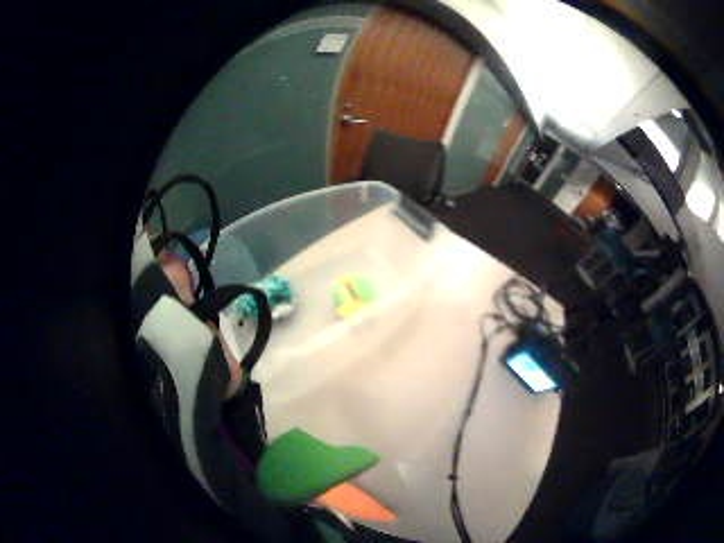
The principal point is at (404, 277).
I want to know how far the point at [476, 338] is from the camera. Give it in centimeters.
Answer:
approximately 34.4cm
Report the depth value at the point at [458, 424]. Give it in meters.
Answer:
approximately 0.241m
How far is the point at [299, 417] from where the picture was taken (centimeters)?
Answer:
approximately 21.2cm
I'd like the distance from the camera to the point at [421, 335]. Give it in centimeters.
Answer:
approximately 34.3cm
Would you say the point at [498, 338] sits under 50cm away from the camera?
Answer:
yep
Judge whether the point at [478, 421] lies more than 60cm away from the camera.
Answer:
nope
